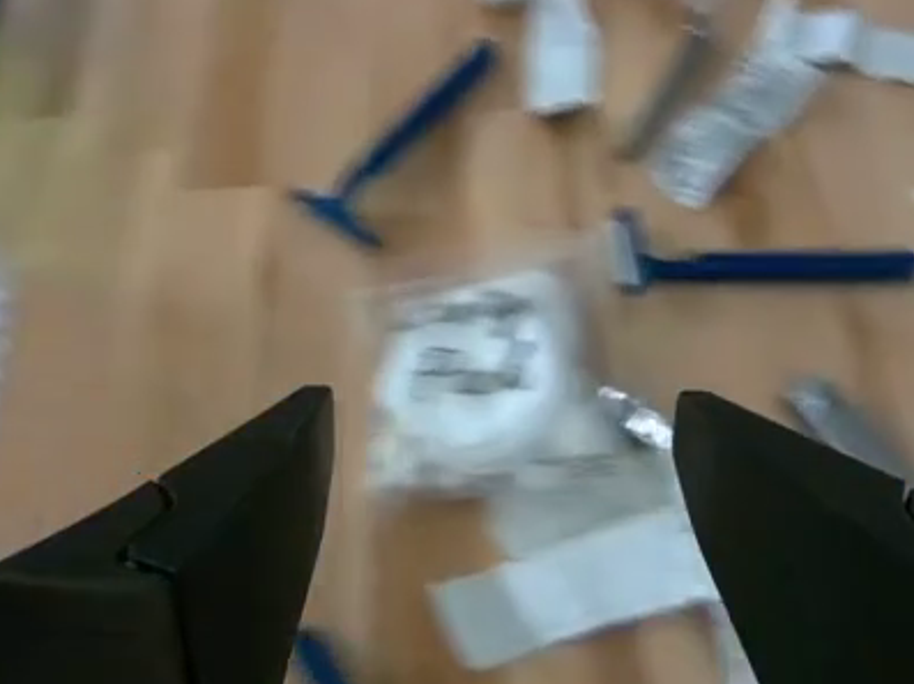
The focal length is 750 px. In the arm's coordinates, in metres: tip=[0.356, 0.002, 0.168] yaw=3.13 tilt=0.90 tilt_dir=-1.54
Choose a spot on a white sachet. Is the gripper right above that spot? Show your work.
White sachet: pixel (466, 374)
Where the gripper would land: (501, 612)
Offset right in the picture ≈ -0.009 m
Offset up in the picture ≈ 0.066 m
Picture right, in the arm's axes = (cos(yaw), sin(yaw)) = (cos(3.13), sin(3.13)) = (-1.000, 0.012)
Picture up, in the arm's axes = (-sin(yaw), cos(yaw)) = (-0.012, -1.000)
Move = offset right × picture right + offset up × picture up = -0.009 × (-1.000, 0.012) + 0.066 × (-0.012, -1.000) = (0.008, -0.066) m
Goal = tip + move = (0.356, 0.002) + (0.008, -0.066) = (0.364, -0.064) m
Length of the move = √(0.008² + (-0.066)²) = 0.066 m
Lined up (within 0.02 m)? 0.066 ≥ 0.02, so no
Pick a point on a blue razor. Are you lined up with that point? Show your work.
Blue razor: pixel (763, 263)
Where the gripper would land: (501, 612)
Offset right in the picture ≈ 0.103 m
Offset up in the picture ≈ 0.118 m
Picture right, in the arm's axes = (cos(yaw), sin(yaw)) = (cos(3.13), sin(3.13)) = (-1.000, 0.012)
Picture up, in the arm's axes = (-sin(yaw), cos(yaw)) = (-0.012, -1.000)
Move = offset right × picture right + offset up × picture up = 0.103 × (-1.000, 0.012) + 0.118 × (-0.012, -1.000) = (-0.104, -0.117) m
Goal = tip + move = (0.356, 0.002) + (-0.104, -0.117) = (0.252, -0.115) m
Length of the move = √((-0.104)² + (-0.117)²) = 0.157 m
Lined up (within 0.02 m)? 0.157 ≥ 0.02, so no
